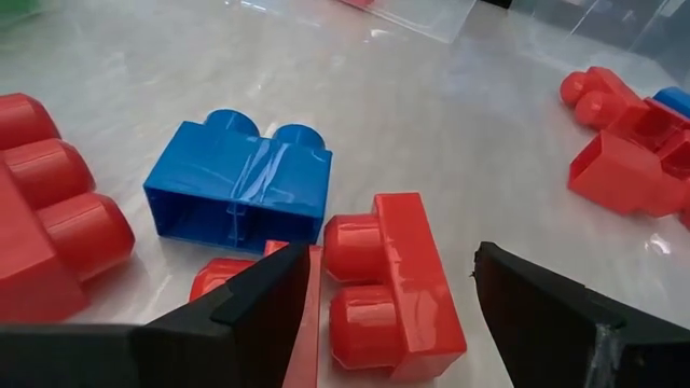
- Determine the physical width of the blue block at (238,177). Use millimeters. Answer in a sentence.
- Side to side, the width of the blue block at (238,177) is about 62 mm.
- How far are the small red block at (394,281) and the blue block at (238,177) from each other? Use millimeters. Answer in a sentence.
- The distance of the small red block at (394,281) from the blue block at (238,177) is about 66 mm.
